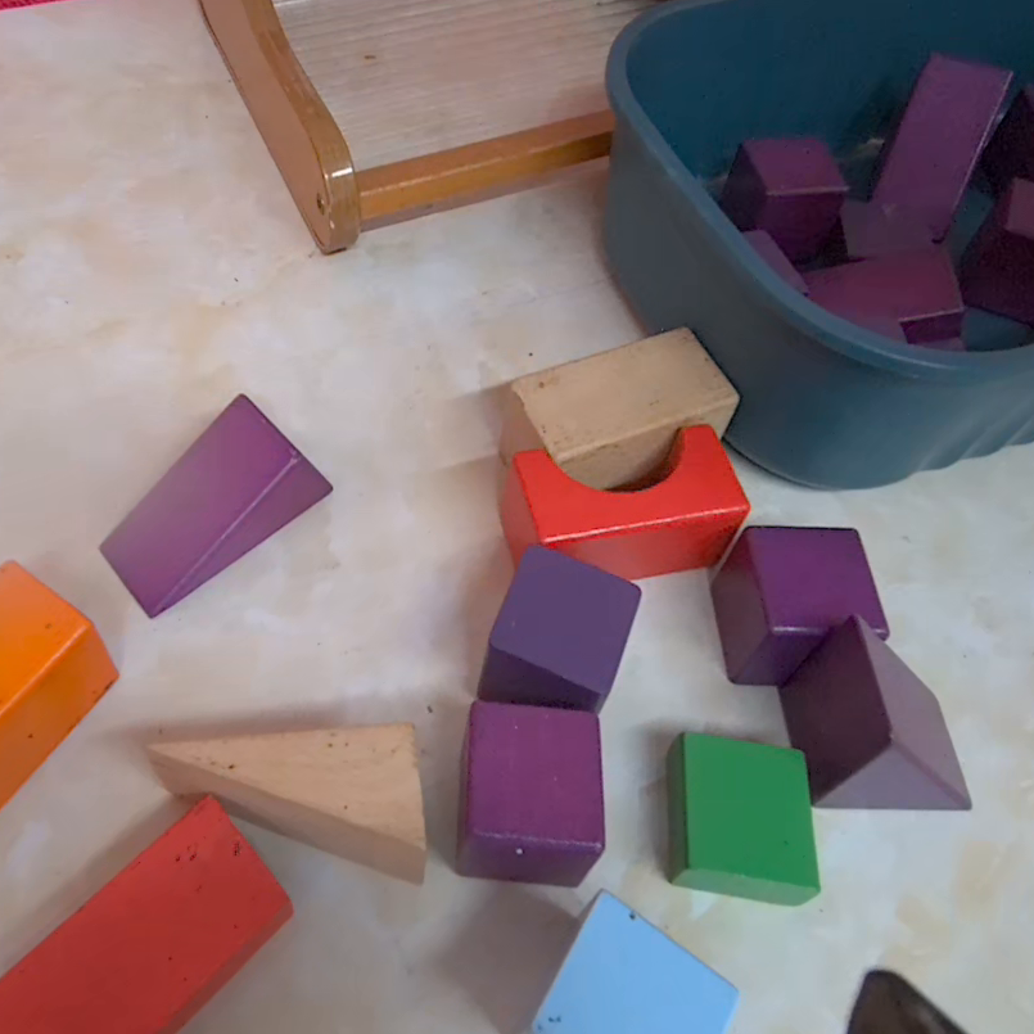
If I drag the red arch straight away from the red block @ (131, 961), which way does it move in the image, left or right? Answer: right
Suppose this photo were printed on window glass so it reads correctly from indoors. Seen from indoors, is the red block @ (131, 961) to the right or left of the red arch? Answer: left
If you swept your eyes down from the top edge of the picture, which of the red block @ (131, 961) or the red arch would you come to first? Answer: the red arch
